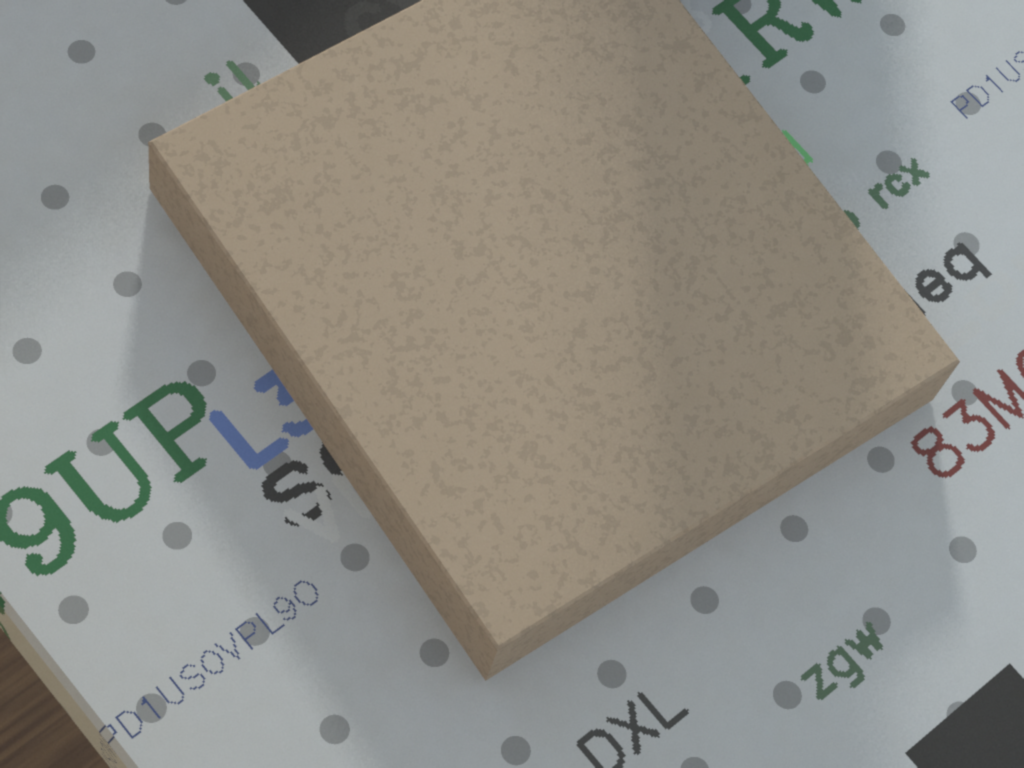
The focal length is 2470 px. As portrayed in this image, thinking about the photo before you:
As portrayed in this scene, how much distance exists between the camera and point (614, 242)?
0.67m

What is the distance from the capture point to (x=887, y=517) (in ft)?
2.24

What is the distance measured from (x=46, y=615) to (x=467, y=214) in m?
0.15

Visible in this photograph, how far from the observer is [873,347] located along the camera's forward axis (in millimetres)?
670

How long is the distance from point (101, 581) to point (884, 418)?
8.49 inches

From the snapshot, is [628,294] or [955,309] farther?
[955,309]

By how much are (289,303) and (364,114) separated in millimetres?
61

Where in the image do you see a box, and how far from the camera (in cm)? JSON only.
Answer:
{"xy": [545, 295], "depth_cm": 66.4}

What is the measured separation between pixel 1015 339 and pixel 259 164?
0.727 feet

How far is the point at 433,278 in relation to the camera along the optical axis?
662 millimetres

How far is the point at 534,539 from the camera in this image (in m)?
0.64

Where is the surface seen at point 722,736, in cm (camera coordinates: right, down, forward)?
(5.6, 9.3, 65.2)

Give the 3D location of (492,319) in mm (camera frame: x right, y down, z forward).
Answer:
(-5, -17, 660)

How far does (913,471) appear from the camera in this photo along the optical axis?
2.260ft

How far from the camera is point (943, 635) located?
0.67m

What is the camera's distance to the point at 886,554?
2.224 ft

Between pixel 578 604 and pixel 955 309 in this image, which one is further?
pixel 955 309
